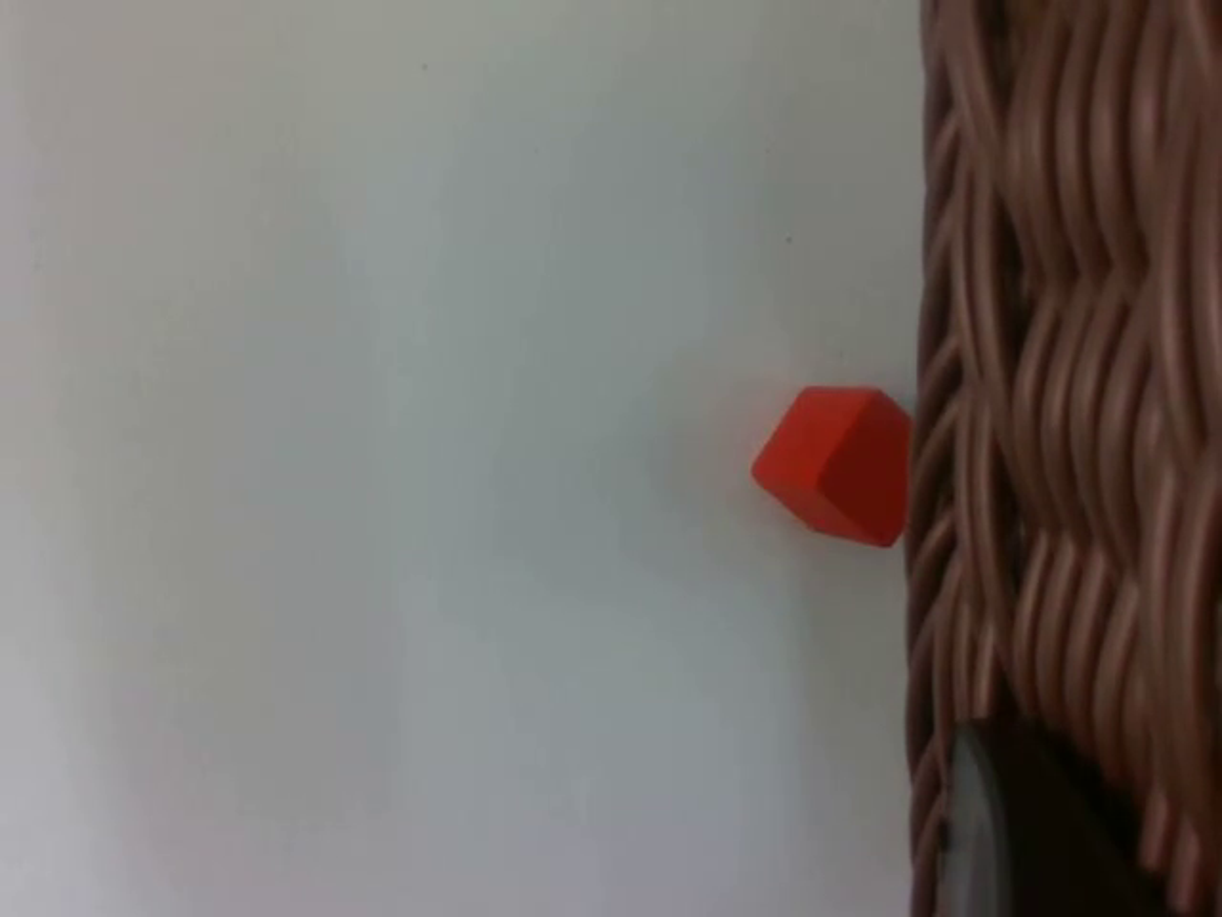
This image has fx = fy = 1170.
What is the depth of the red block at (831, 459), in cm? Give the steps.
Actual size ≈ 3.9 cm
Edges: (828, 534), (834, 389)
Apparent size = √((834 − 828)² + (534 − 389)²) = 145 px
Distance = focal length × actual size ÷ apparent size = 1170 × 3.9 ÷ 145 = 31.5 cm
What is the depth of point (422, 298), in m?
0.276
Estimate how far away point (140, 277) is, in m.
0.250
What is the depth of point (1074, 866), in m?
0.110
